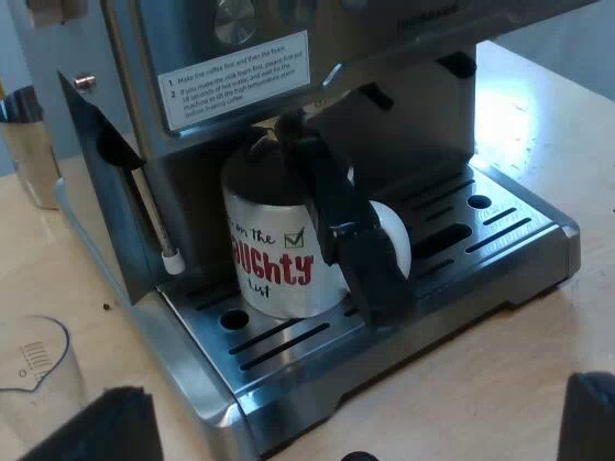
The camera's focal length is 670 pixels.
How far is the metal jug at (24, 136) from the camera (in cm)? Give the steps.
Actual size ≈ 10.6 cm
Edges: (13, 93), (45, 210)
Apparent size = √((45 - 13)² + (210 - 93)²) = 121 px
Depth = focal length × actual size / apparent size = 670 × 10.6 / 121 = 58.7 cm
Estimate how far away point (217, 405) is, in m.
0.398
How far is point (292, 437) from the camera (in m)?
0.422
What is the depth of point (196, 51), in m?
0.263
